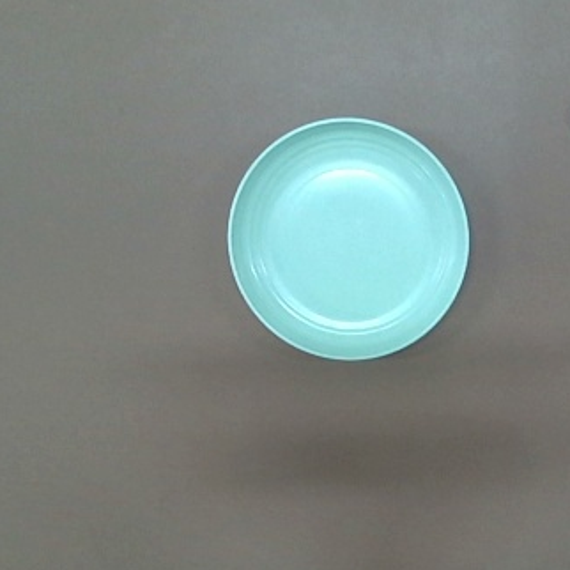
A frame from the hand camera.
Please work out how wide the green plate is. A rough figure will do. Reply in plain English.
Edge to edge, the green plate spans 0.20 m.
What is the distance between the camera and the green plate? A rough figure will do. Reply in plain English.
Seen from the camera, the green plate lies at a depth of 0.58 m.
